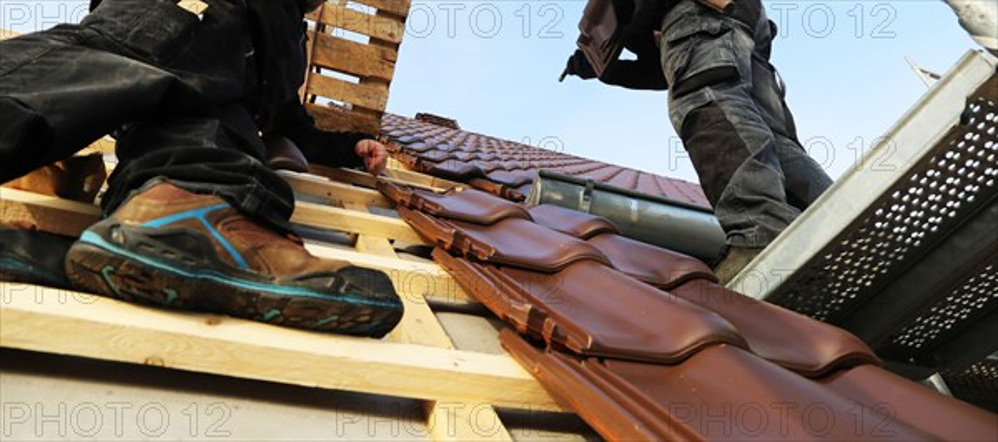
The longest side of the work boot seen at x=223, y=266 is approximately 294 mm.
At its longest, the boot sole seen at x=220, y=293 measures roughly 296 mm.
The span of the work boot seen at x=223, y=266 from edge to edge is 90 mm.
